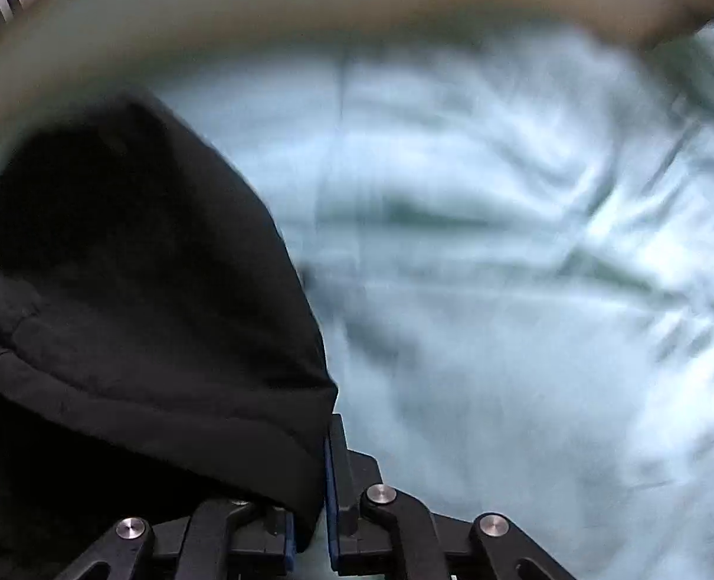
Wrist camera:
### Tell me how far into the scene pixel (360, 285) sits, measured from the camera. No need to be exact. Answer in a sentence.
I'd say 198 millimetres.

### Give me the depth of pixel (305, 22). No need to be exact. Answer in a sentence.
That's 360 millimetres.

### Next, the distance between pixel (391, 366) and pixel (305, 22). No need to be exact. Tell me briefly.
Somewhere around 426 millimetres.

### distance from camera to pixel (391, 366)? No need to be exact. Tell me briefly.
Somewhere near 172 millimetres.

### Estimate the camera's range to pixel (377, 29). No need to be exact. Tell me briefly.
Depth: 343 millimetres.

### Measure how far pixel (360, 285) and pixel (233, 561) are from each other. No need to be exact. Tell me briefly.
Around 156 millimetres, point to point.

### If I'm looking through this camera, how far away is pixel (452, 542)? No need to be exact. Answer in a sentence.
It's 62 millimetres away.

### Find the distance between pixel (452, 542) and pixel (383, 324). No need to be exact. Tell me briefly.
approx 128 millimetres

